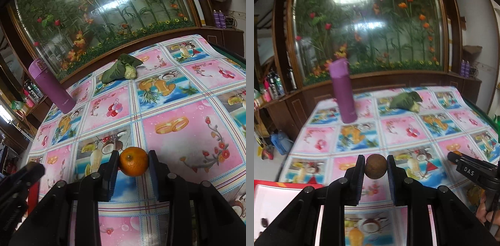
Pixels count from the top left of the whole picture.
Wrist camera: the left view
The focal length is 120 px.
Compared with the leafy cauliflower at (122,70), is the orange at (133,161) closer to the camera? yes
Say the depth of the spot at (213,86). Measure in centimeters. 17.4 cm
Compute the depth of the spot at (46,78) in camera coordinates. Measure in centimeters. 29.4 cm
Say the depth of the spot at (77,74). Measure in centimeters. 115.4 cm
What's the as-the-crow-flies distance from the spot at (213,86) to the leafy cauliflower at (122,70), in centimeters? 24.1 cm
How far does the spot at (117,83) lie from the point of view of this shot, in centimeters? 35.0 cm
